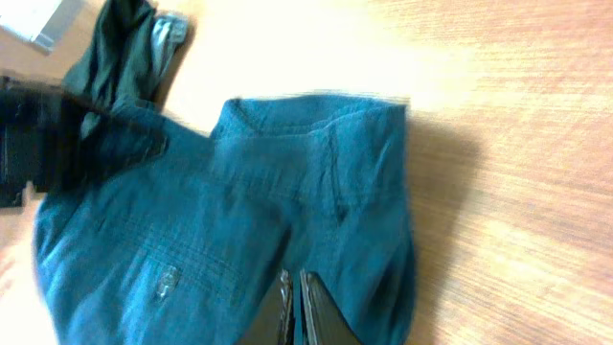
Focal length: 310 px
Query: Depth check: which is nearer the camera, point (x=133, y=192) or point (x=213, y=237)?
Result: point (x=213, y=237)
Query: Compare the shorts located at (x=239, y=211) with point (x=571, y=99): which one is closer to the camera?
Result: point (x=571, y=99)
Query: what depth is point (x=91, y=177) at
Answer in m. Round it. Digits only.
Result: 0.24
